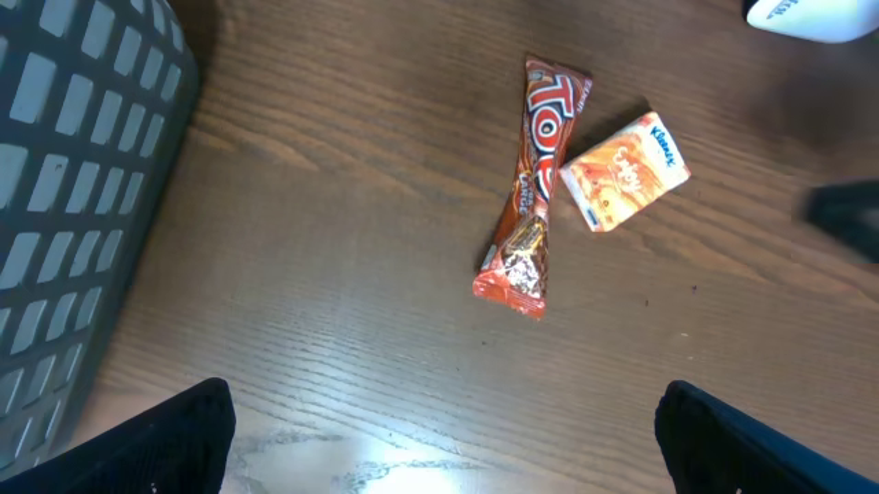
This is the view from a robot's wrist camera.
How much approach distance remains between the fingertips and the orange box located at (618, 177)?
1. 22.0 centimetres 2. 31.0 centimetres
1. 22.0 centimetres
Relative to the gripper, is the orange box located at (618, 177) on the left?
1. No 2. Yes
1. No
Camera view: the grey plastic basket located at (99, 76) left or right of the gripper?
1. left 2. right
1. left
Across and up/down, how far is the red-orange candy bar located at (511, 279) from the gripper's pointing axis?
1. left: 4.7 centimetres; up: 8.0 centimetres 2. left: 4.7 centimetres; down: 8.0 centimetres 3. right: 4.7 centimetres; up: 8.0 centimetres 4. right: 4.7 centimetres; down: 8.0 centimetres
4. right: 4.7 centimetres; down: 8.0 centimetres
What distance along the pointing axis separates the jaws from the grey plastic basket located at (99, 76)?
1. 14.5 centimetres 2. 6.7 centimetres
1. 14.5 centimetres
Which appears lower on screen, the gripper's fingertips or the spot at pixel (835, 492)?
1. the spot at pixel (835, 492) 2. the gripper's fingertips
1. the spot at pixel (835, 492)
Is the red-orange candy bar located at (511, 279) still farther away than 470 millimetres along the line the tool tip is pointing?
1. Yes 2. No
2. No
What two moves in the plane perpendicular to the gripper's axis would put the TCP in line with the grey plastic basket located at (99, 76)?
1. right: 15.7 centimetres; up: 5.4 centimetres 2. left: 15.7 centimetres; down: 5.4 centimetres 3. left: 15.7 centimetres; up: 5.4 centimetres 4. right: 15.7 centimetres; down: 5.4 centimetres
3. left: 15.7 centimetres; up: 5.4 centimetres
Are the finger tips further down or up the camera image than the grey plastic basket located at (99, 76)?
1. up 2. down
2. down
